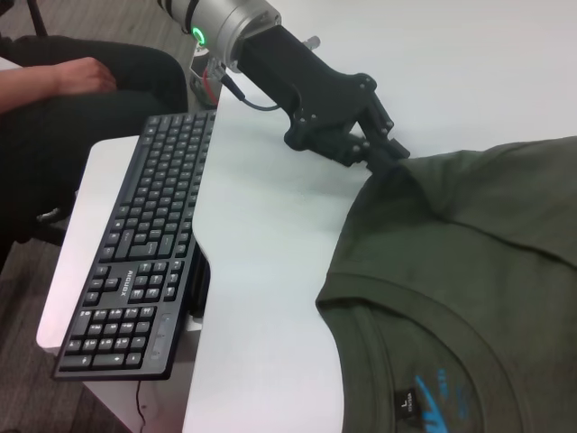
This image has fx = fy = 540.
[request] how far away is the black computer keyboard at (135,253) from the camera in this shot
a) 66 cm
b) 31 cm
[reply] a)
[request] Camera distance of the point at (102,264)?
a) 66 cm
b) 18 cm
c) 126 cm
d) 35 cm
[reply] a)
[request] The point at (472,387) — depth?
a) 143 cm
b) 31 cm
c) 14 cm
d) 67 cm
[reply] b)
